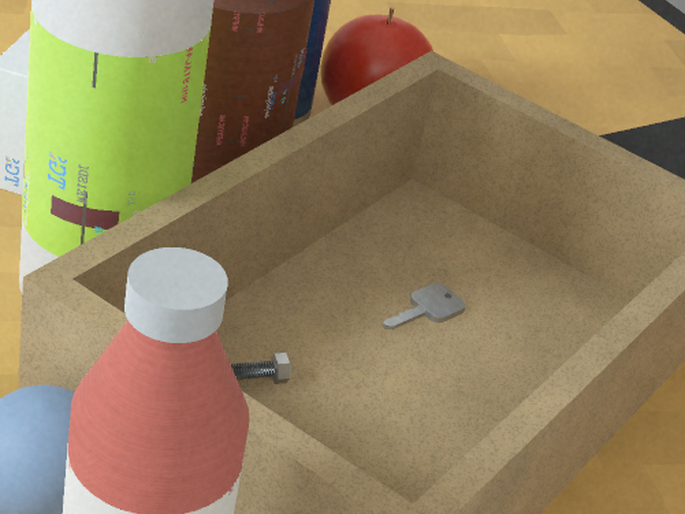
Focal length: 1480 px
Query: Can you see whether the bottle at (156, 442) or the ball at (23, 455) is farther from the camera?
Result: the ball
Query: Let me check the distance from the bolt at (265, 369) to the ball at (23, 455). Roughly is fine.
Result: 0.15 m
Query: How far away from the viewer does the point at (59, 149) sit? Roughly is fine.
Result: 0.64 m
